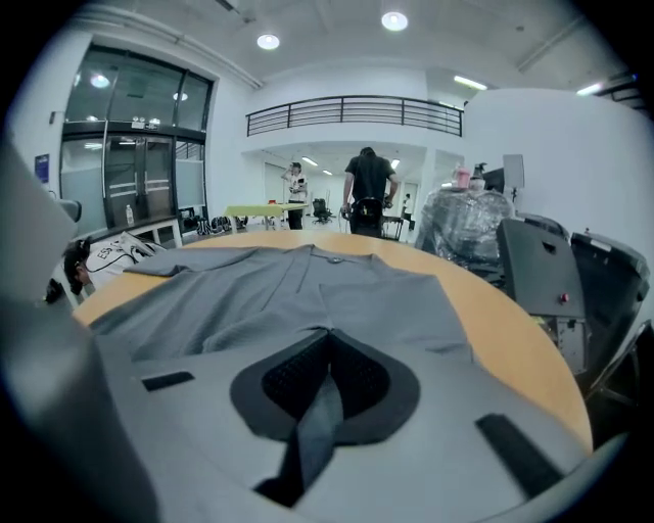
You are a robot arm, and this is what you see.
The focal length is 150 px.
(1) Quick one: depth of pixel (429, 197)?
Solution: ~110.2 centimeters
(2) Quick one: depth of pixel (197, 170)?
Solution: ~310.4 centimeters
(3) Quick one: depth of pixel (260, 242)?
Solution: ~50.2 centimeters
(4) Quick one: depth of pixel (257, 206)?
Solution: ~204.8 centimeters
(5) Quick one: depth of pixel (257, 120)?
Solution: ~362.1 centimeters
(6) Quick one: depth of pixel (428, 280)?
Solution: ~27.8 centimeters
